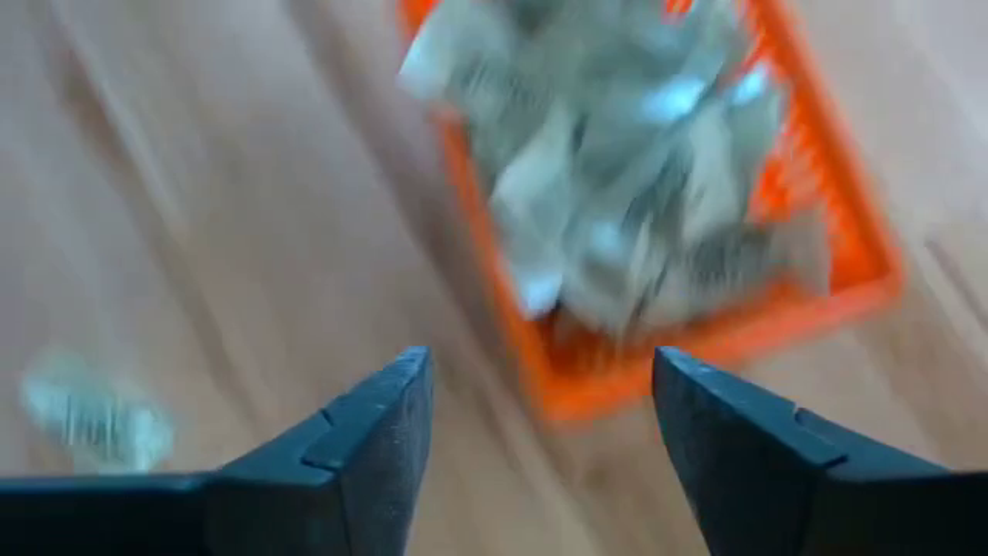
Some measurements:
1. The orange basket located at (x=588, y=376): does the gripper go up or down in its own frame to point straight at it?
For pointing at the orange basket located at (x=588, y=376), the required vertical shift in the gripper's frame is down.
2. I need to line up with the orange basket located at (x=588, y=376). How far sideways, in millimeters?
For the orange basket located at (x=588, y=376): 16 millimetres right.
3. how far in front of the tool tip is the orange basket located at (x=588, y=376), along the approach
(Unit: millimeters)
Around 36 millimetres forward.
